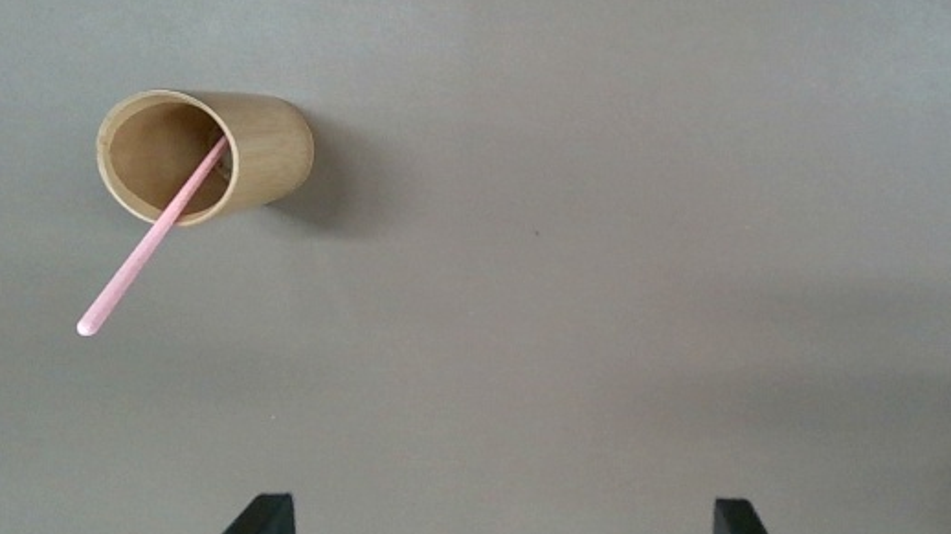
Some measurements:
A hand reaching in from which edge of the photo is more likely to knock the tan cup near x=156, y=134, left or right?
=> Left
Looking at a transparency of this image from its reverse side, is the pink chopstick near x=90, y=322 to the right or left?
=> Right
Compared with the left side of the image, does the right side show more or less of the pink chopstick near x=90, y=322?
=> Less
